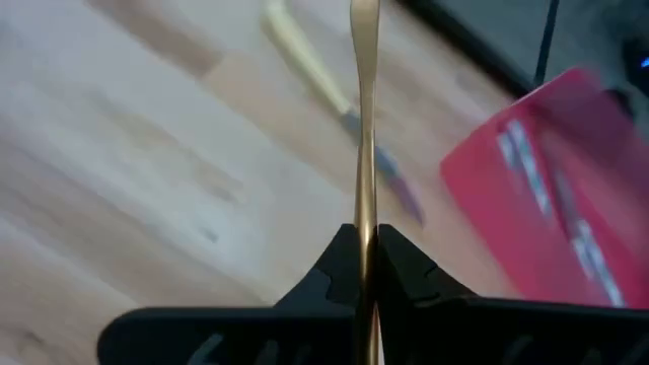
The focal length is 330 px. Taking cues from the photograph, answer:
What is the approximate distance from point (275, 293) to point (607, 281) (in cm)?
31.8

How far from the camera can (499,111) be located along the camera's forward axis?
0.343 m

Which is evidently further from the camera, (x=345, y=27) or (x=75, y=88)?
(x=345, y=27)

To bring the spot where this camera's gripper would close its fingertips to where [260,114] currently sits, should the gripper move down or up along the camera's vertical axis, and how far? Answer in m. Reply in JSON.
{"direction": "up", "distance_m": 0.070}

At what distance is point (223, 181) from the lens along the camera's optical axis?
0.211m

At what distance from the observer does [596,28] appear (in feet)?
7.695

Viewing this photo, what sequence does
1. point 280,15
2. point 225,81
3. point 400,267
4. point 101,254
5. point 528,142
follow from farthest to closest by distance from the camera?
point 528,142, point 280,15, point 225,81, point 101,254, point 400,267

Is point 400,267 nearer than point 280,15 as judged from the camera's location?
Yes

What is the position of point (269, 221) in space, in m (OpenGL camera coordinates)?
(-0.039, -0.024, -0.213)

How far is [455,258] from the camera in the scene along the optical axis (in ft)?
0.845

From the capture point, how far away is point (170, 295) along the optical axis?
178 millimetres

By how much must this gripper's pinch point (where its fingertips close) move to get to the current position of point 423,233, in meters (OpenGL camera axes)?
(0.062, -0.019, -0.145)

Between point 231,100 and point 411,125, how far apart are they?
15.3cm

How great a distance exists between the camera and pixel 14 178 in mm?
170

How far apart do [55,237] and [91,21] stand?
0.144 meters

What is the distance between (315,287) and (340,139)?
0.199m

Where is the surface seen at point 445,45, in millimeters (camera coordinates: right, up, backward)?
(125, 150, -351)

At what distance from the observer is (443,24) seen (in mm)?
346

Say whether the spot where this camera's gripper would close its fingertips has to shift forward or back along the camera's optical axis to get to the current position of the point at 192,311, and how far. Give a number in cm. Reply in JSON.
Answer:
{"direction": "back", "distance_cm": 7.3}

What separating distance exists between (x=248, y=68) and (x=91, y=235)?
152 mm

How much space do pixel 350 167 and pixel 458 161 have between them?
0.340 feet

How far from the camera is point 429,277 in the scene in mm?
69

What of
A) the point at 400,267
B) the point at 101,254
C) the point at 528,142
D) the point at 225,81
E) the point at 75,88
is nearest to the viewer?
the point at 400,267

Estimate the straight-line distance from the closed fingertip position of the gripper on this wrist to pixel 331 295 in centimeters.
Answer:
4.8

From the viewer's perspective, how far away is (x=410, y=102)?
300 mm

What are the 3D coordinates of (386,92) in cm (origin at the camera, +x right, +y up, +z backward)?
(5.1, 8.2, -29.3)

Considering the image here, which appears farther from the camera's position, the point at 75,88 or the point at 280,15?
the point at 280,15
